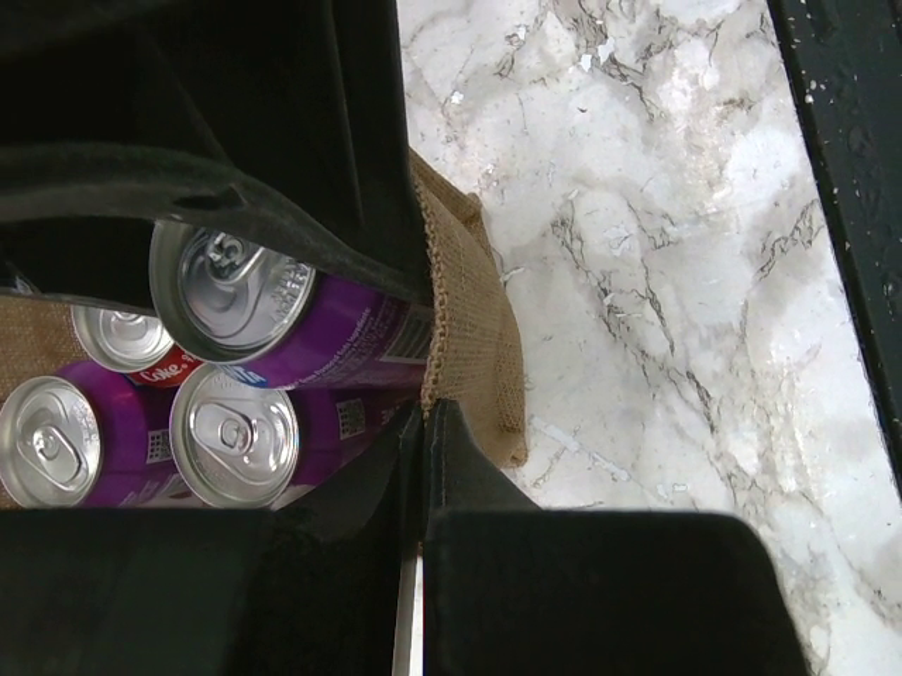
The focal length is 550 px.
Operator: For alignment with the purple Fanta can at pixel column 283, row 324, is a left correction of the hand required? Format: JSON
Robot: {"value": true}
